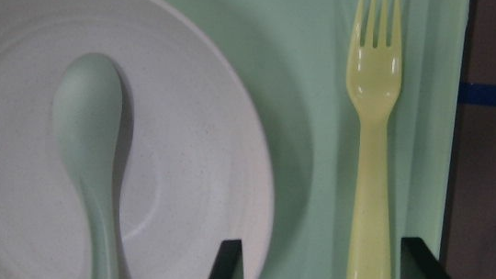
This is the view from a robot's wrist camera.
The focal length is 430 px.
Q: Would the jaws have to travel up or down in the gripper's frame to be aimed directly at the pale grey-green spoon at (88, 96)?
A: Move the gripper up.
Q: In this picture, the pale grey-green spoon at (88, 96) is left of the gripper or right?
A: Confirmed: left.
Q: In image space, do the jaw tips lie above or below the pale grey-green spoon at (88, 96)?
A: The jaw tips appear below the pale grey-green spoon at (88, 96) in the frame.
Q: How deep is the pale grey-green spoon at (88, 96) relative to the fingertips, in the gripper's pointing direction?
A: Approx. 4.9 centimeters.
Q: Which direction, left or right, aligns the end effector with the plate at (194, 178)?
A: Left!
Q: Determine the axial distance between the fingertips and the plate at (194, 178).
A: Roughly 5.7 centimeters.
